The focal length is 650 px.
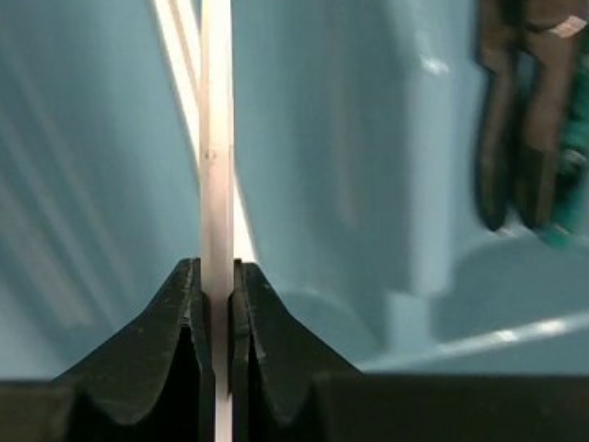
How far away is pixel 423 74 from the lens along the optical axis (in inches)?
6.24

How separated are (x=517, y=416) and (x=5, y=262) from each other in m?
0.153

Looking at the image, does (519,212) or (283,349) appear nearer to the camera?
(283,349)

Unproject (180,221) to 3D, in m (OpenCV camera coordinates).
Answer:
(-0.046, 0.000, 0.257)

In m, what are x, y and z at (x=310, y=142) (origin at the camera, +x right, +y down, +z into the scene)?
(0.005, -0.029, 0.241)

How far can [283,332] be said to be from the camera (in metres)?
0.098

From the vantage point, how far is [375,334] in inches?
11.45

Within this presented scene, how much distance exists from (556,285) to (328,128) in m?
0.148

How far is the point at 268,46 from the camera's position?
0.215 metres

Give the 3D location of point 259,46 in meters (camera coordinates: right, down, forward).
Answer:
(-0.012, -0.058, 0.215)

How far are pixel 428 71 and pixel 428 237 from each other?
0.195ft

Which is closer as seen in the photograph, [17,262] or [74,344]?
[17,262]

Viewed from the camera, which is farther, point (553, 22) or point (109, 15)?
point (553, 22)

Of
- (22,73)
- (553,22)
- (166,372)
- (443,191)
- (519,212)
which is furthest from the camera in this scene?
(519,212)

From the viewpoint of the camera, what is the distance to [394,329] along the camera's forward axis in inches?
10.77

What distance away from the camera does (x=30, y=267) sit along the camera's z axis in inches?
6.89

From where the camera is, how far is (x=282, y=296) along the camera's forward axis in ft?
1.025

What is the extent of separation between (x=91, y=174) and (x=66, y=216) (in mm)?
17

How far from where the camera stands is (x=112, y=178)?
21.7cm

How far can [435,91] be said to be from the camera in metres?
0.162

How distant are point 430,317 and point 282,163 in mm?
90

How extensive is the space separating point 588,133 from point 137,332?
229 millimetres

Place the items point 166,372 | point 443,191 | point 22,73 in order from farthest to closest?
point 443,191
point 22,73
point 166,372
